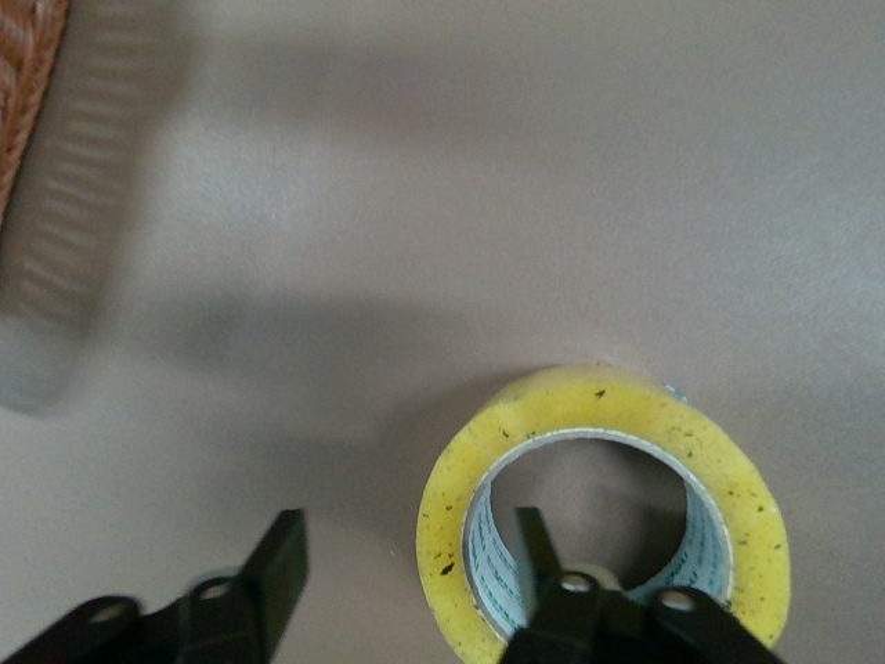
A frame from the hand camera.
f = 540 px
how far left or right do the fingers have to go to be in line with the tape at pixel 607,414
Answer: Right by 59 mm
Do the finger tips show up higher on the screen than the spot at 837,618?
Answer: Yes
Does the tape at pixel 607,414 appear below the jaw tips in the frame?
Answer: No
